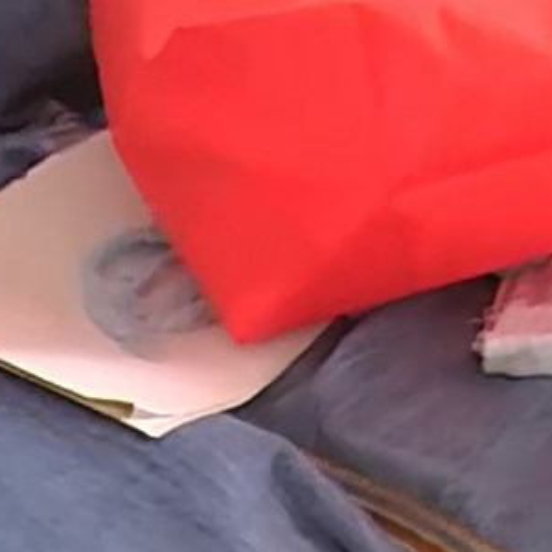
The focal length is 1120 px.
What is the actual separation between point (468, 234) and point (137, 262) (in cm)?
16.4

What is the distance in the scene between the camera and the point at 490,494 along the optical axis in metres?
0.426

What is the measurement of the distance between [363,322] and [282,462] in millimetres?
100

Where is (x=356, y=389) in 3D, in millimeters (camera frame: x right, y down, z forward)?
(35, 49, 487)

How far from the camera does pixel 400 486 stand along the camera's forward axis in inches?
17.35

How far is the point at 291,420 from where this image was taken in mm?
482

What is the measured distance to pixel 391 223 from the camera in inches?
18.36

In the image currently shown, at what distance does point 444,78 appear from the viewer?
0.442 m

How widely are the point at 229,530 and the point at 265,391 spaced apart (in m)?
0.113

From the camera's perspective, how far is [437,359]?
50.9 centimetres

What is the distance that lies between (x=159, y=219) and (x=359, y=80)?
146 millimetres

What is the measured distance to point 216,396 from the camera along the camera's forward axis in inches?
18.25

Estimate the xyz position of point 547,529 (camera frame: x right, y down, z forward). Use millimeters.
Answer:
(103, 96, 412)

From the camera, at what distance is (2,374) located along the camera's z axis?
453 millimetres

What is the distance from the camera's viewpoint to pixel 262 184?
1.543ft

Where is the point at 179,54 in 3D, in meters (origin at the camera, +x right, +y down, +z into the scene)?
(-0.035, -0.082, 0.442)

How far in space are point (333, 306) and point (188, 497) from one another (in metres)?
0.134
